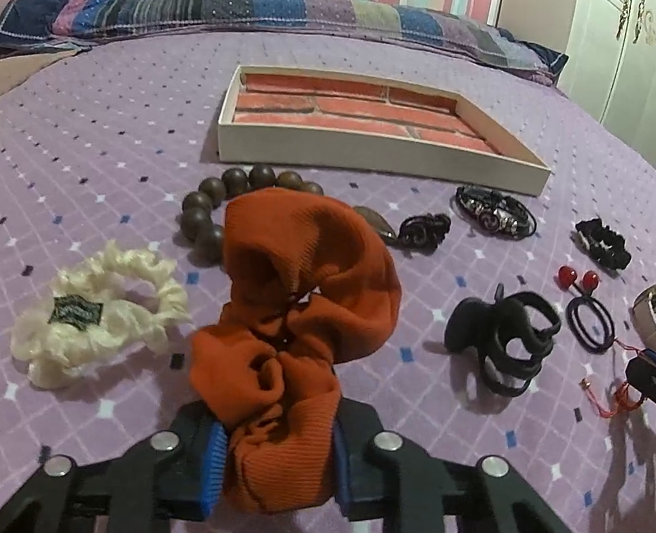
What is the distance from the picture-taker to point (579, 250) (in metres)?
0.278

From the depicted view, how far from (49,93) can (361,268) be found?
63.8 centimetres

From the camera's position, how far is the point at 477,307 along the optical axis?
0.159 metres

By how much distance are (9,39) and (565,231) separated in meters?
1.518

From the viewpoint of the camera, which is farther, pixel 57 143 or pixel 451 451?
pixel 57 143

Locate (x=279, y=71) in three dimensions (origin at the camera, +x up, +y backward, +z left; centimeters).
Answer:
(26.8, -43.9, 5.8)

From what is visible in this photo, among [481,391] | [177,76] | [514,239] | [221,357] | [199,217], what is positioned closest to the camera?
[221,357]

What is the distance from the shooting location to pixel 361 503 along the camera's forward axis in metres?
0.061

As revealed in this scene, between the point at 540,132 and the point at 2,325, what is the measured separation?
0.784 m

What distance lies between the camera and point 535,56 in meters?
1.196

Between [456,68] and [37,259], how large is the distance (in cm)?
106.8

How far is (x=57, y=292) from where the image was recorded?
0.443 feet

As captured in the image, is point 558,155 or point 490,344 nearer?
point 490,344

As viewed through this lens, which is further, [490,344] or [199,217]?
[199,217]

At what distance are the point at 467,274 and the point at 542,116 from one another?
0.735 m

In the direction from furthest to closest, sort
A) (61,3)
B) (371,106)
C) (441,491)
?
(61,3), (371,106), (441,491)

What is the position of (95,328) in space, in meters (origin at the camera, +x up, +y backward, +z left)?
(-0.022, -0.109, 0.083)

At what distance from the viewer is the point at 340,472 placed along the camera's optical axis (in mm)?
70

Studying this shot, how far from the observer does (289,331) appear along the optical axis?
10.0 cm

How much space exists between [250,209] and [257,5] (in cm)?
115.0

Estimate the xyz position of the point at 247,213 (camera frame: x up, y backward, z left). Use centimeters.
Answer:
(1.4, -9.4, 2.1)

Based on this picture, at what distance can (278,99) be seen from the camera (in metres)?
0.419

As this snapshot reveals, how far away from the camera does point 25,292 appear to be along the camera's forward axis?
0.148 meters
